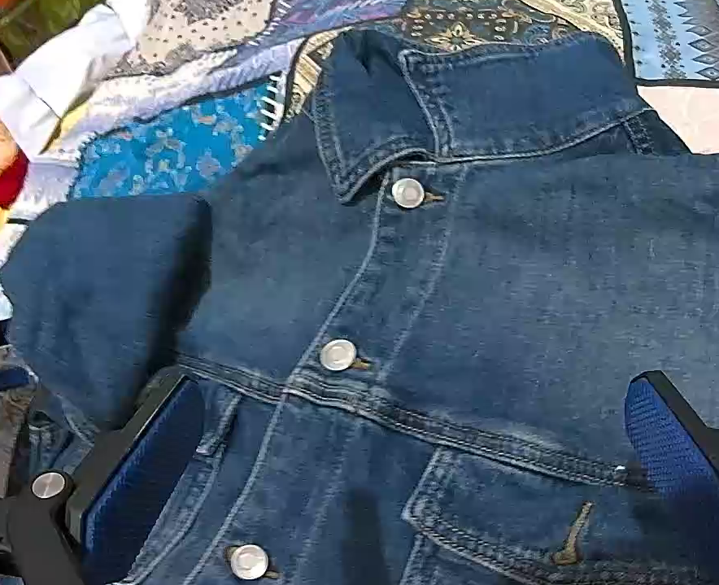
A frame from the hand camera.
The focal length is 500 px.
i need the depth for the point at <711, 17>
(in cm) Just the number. 27.1
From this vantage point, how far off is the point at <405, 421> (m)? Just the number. 0.206
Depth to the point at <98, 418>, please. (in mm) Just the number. 247
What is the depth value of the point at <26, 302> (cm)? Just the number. 26.4
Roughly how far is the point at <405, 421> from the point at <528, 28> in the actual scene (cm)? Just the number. 27.1
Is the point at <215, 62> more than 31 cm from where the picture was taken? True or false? True
